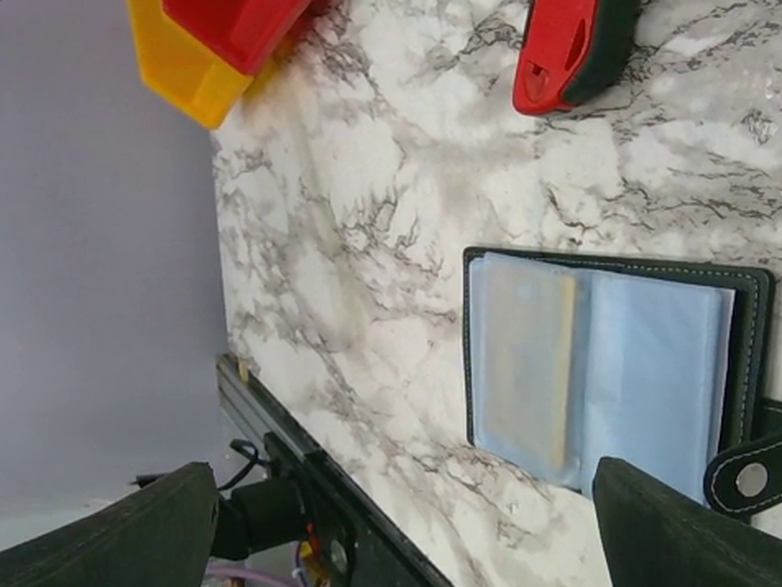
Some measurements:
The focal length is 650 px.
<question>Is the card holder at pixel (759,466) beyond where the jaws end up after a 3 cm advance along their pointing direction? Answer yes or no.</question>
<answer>no</answer>
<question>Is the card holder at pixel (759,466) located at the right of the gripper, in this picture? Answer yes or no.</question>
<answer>yes</answer>
